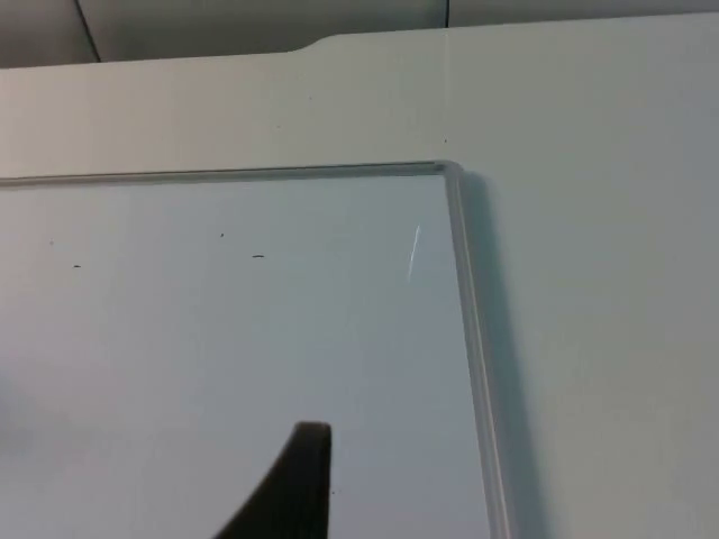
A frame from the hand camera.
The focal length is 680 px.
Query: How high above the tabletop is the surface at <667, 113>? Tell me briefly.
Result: Its height is 0.0 cm.
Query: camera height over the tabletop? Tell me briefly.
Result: The camera is at 36.7 cm.
